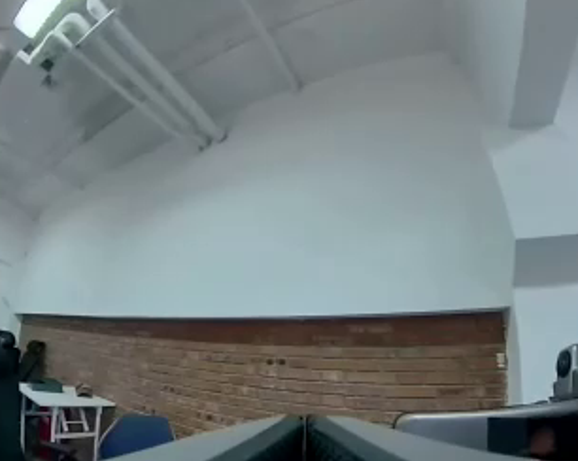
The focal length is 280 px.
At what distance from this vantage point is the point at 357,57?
2071 mm

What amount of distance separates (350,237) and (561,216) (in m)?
1.008

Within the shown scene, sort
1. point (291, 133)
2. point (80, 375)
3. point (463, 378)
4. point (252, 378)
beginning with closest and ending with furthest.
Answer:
point (463, 378)
point (252, 378)
point (291, 133)
point (80, 375)

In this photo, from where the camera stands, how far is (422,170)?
1529 millimetres

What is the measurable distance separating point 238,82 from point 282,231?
1449mm

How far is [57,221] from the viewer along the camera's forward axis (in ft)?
12.001

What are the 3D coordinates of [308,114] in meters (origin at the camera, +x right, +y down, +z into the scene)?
(0.142, -0.871, 2.119)

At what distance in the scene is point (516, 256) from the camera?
38.76 inches

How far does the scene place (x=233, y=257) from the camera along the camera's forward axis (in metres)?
1.843

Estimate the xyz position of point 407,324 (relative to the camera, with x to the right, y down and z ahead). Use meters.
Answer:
(0.610, 0.472, 1.359)

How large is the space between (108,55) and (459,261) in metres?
2.437

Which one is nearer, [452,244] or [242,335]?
[452,244]

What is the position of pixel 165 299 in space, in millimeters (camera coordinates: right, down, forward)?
(-906, 484, 1973)

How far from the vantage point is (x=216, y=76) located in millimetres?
2313

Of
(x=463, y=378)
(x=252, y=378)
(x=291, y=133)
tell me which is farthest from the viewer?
(x=291, y=133)

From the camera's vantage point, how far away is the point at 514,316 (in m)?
0.991

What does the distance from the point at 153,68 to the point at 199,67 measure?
1.708 ft

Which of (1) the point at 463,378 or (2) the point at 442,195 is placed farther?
(2) the point at 442,195

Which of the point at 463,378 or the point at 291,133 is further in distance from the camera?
the point at 291,133

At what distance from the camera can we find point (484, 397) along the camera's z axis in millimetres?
1041

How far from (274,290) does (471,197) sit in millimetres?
1177

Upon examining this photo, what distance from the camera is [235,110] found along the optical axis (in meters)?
2.574

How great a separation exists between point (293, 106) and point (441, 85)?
1085mm
